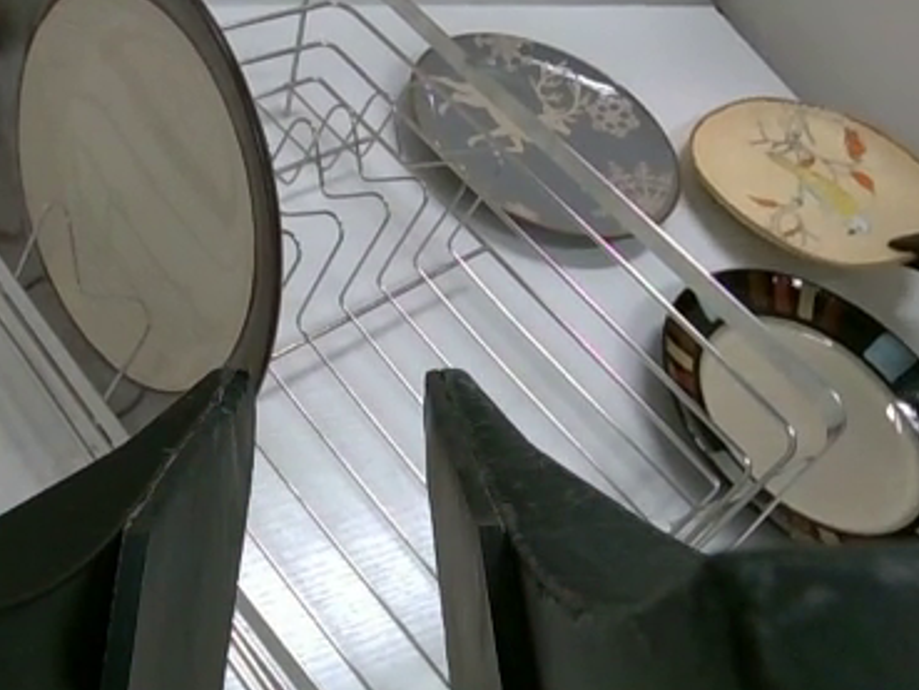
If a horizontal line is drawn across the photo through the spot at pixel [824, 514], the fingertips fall above it.
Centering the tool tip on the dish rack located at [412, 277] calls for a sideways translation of 3.0 centimetres right.
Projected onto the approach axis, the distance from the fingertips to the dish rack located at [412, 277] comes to 29.3 centimetres.
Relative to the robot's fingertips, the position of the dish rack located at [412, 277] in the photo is higher.
